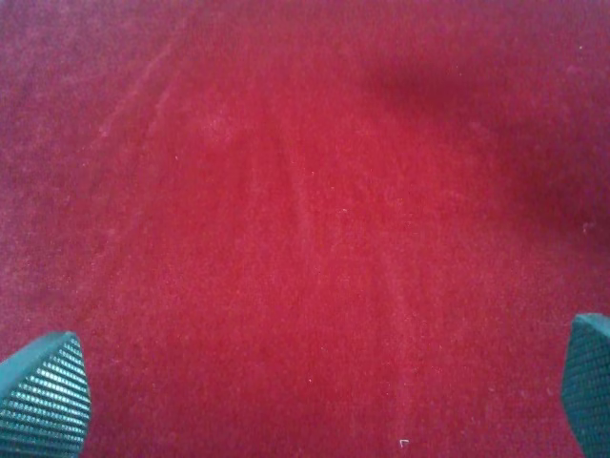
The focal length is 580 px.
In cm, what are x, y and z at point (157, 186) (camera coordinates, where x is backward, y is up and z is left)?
(-44.9, 3.4, 11.6)

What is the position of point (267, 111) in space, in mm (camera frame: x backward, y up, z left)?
(-498, 102, 35)

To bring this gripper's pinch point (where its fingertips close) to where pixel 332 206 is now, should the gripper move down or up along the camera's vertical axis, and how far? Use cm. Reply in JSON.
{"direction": "up", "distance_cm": 4.6}

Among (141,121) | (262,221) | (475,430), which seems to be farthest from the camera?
(141,121)

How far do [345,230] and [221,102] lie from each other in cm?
16.5

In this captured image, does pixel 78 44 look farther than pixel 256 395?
Yes

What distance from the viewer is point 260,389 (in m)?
0.363

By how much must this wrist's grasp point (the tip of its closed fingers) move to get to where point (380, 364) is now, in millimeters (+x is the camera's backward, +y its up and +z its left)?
(-256, -58, -43)

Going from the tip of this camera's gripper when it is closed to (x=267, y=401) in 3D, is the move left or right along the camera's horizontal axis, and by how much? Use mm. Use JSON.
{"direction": "left", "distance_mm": 29}

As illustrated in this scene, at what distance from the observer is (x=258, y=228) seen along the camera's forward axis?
430 millimetres

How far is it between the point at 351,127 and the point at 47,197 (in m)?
0.245

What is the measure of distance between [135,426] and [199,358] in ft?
0.177

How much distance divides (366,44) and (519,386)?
0.338 metres

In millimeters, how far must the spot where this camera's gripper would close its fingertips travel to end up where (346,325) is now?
273

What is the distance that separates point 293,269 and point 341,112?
0.162m

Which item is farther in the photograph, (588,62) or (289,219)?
(588,62)

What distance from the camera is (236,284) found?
15.89 inches

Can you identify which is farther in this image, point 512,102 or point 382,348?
point 512,102

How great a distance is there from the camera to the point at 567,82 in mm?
533

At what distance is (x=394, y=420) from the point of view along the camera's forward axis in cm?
35.6

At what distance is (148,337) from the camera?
0.380m

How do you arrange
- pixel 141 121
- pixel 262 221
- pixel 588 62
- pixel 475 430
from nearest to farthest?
pixel 475 430 < pixel 262 221 < pixel 141 121 < pixel 588 62

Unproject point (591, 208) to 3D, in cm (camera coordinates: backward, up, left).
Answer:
(-45.3, 1.7, -21.9)

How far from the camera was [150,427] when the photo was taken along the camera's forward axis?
0.348 m

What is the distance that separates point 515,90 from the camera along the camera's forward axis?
1.719 ft

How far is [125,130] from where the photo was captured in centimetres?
47.9

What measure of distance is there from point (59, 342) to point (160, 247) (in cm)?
30.8
